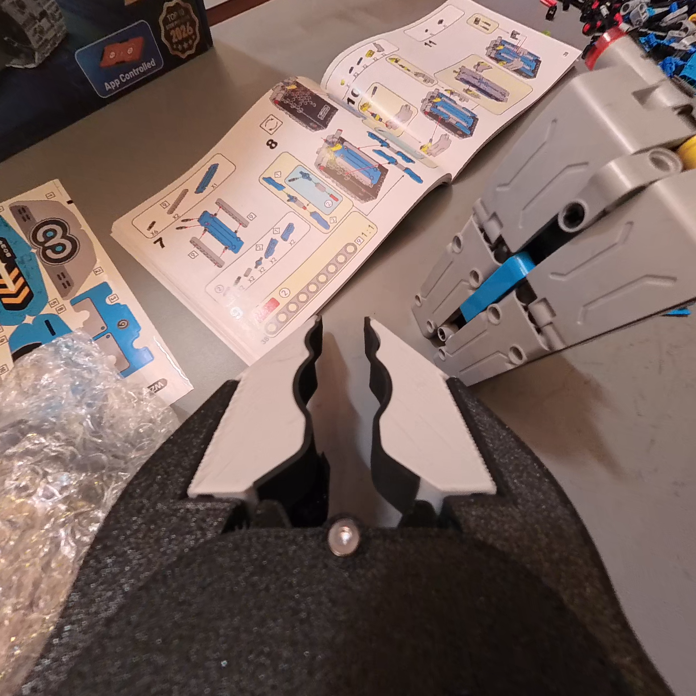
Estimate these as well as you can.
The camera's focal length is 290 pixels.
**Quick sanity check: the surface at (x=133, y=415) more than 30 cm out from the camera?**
No.

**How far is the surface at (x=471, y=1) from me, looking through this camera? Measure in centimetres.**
26.3

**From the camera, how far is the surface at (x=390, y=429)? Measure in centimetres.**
7.7

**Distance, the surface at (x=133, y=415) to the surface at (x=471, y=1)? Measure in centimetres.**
42.0

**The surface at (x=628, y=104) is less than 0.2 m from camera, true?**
Yes.

